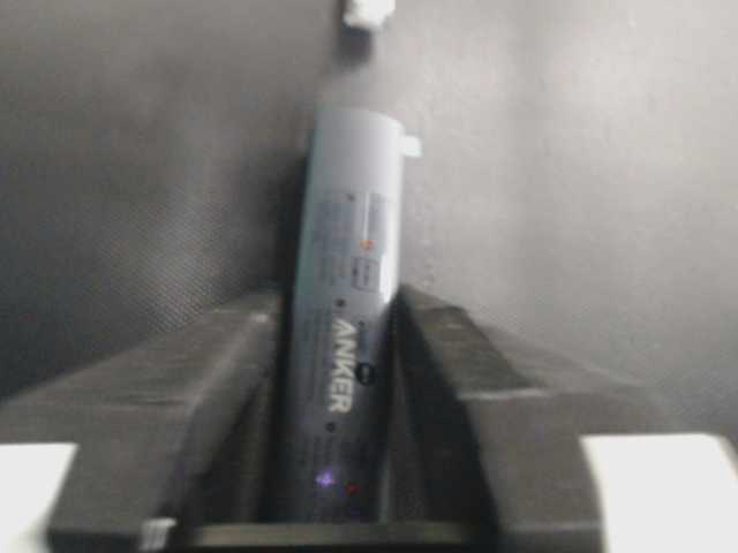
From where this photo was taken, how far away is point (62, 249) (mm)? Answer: 141 mm
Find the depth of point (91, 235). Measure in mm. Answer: 143 mm
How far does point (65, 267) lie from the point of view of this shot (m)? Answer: 0.140 m
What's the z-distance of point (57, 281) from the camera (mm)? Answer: 138 mm
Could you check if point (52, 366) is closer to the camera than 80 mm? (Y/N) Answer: N
